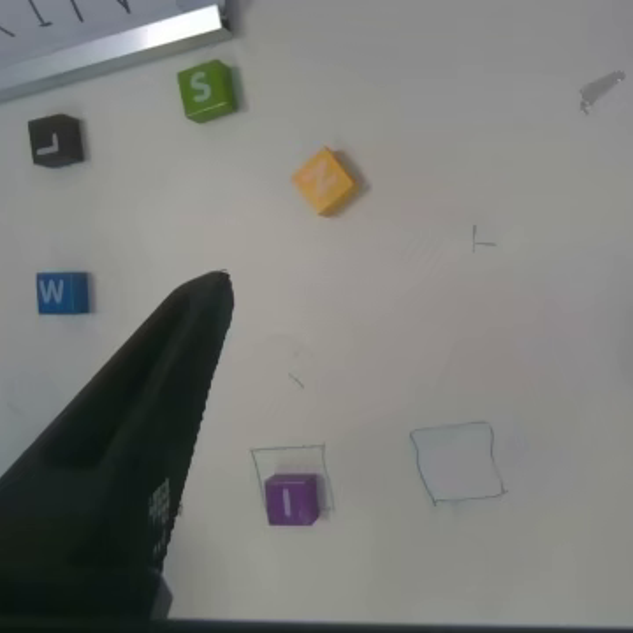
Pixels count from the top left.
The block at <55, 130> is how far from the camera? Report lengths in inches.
Maybe 14.9 inches.
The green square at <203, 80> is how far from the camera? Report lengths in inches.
Maybe 13.9 inches.
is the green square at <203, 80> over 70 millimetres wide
no
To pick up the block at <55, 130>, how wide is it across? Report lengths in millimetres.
Maybe 33 millimetres.
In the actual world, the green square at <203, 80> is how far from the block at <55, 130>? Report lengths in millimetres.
About 114 millimetres.
